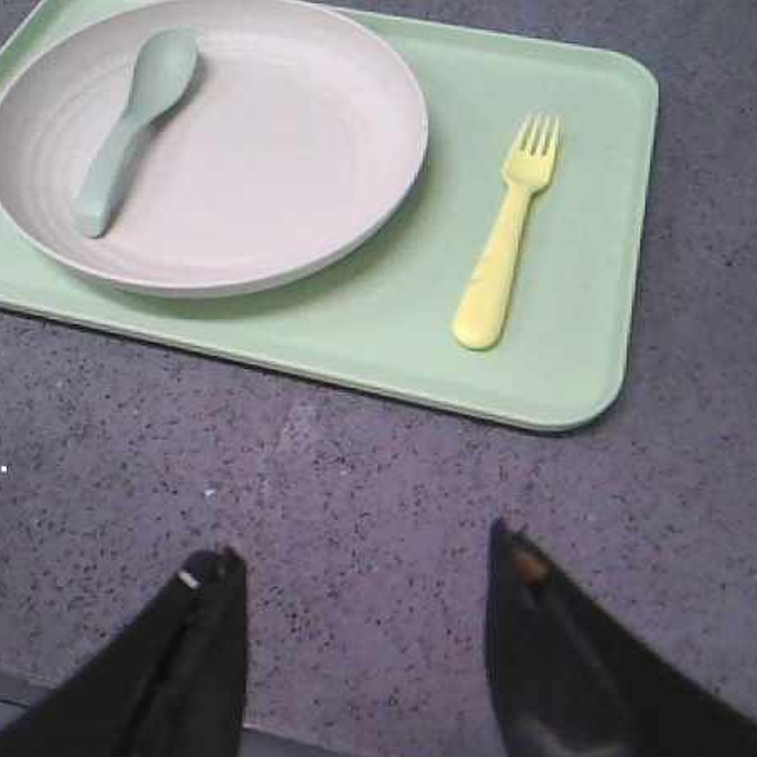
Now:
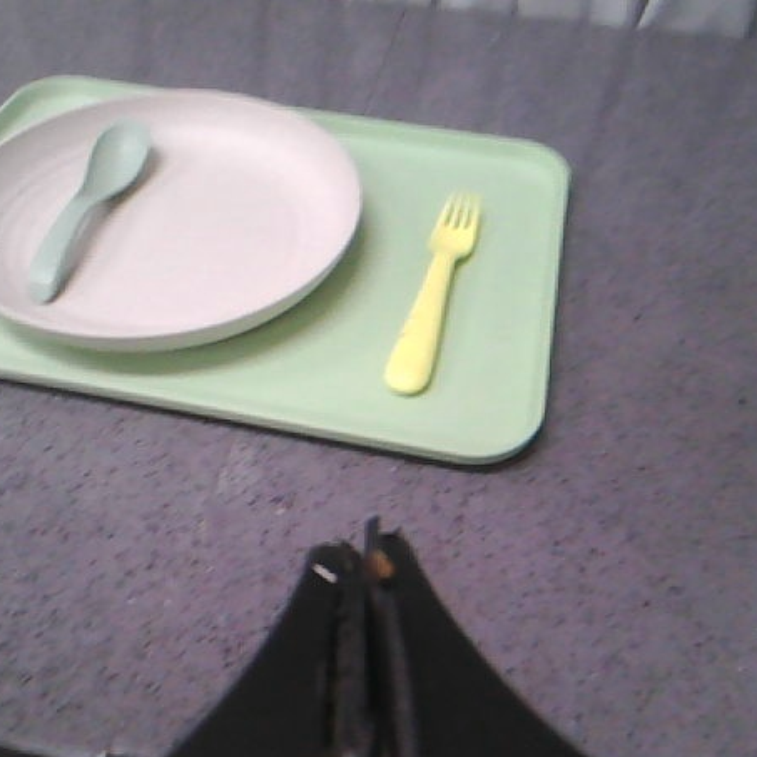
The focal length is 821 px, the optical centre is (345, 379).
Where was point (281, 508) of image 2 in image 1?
[345, 469]
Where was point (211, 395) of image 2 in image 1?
[271, 343]
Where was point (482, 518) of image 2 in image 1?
[553, 488]
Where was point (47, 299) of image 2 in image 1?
[97, 235]
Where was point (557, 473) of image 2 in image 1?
[634, 440]
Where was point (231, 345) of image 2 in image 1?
[291, 287]
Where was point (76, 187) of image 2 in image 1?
[121, 105]
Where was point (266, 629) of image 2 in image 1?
[331, 595]
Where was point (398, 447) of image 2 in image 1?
[467, 408]
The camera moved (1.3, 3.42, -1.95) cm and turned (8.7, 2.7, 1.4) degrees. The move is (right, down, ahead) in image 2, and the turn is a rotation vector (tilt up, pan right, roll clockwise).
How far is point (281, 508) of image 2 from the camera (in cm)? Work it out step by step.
Same point in image 1: (345, 469)
Lens distortion: small
With the camera's turn undone = (345, 469) rotated by (-8.7, -2.7, -1.4) degrees = (309, 599)
Disparity in y = 599 - 508 = 91 px
Pixels from centre = 599 - 379 = 220 px
Depth = (focal length * move down - pixels from centre * move ahead) / disparity = (821 * 3.42 - 220 * (-1.95)) / 91 = (2807.82 - (-429)) / 91 = 3236.82 / 91 = 35.6 cm
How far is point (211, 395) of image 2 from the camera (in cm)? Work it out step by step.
Same point in image 1: (271, 343)
Lens distortion: small
With the camera's turn undone = (271, 343) rotated by (-8.7, -2.7, -1.4) degrees = (232, 471)
Disparity in y = 471 - 395 = 76 px
Pixels from centre = 471 - 379 = 92 px
Depth = (focal length * move down - pixels from centre * move ahead) / disparity = (821 * 3.42 - 92 * (-1.95)) / 76 = (2807.82 - (-179.4)) / 76 = 2987.22 / 76 = 39.3 cm
